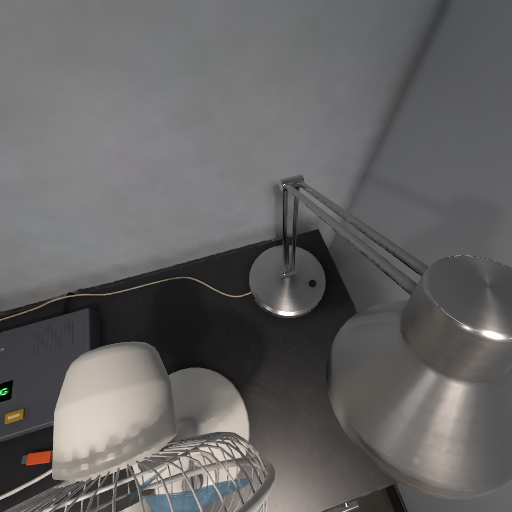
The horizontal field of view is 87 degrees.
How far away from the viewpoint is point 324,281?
1.925 ft

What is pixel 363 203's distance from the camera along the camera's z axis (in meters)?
0.619

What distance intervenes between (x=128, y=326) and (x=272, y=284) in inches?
12.56

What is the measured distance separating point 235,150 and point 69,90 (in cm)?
21.9

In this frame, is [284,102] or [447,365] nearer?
[447,365]

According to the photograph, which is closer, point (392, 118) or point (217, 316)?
point (392, 118)

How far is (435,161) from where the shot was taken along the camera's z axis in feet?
1.310

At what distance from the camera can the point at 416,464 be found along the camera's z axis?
0.520 ft

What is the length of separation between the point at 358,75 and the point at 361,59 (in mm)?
21

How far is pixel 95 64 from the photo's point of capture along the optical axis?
0.279m

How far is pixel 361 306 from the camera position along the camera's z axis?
0.775 m

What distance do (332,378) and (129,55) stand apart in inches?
14.44

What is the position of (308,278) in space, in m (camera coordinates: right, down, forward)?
(0.115, 0.049, 0.586)

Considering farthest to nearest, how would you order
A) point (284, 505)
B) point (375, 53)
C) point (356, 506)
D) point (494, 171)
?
point (356, 506) → point (284, 505) → point (375, 53) → point (494, 171)

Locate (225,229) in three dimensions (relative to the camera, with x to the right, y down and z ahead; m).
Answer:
(-0.070, -0.061, 0.619)

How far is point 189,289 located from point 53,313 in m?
0.298

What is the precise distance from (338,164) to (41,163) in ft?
1.594

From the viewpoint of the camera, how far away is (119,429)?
0.723ft

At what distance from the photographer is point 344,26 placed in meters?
0.316

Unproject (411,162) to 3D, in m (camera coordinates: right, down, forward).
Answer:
(0.258, -0.155, 0.445)

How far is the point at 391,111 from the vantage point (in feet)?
1.483

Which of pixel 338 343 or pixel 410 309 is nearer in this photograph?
pixel 410 309

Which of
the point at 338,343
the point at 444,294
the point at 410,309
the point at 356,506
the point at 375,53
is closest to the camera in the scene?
the point at 444,294
